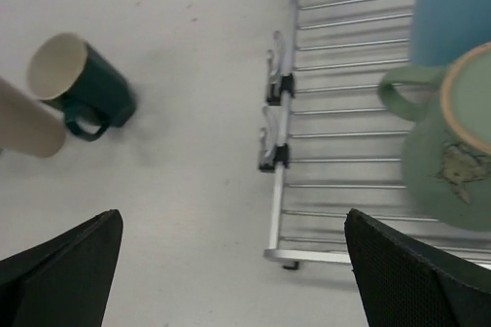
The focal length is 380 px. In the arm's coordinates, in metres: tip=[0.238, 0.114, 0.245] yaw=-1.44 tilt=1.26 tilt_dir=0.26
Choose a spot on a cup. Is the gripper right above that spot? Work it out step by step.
Cup: pixel (78, 80)
Where the gripper would land: (306, 255)
Offset right in the image ≈ -0.218 m
Offset up in the image ≈ 0.185 m
Image right, in the arm's axes = (cos(yaw), sin(yaw)) = (cos(-1.44), sin(-1.44)) = (0.130, -0.991)
Image up, in the arm's axes = (-sin(yaw), cos(yaw)) = (0.991, 0.130)
Move = offset right · image right + offset up · image up = -0.218 · (0.130, -0.991) + 0.185 · (0.991, 0.130) = (0.155, 0.240) m
New position = tip + move = (0.238, 0.114) + (0.155, 0.240) = (0.393, 0.354) m
Length of the move = √(0.155² + 0.240²) = 0.286 m
Lined up (within 0.02 m)? 0.286 ≥ 0.02, so no
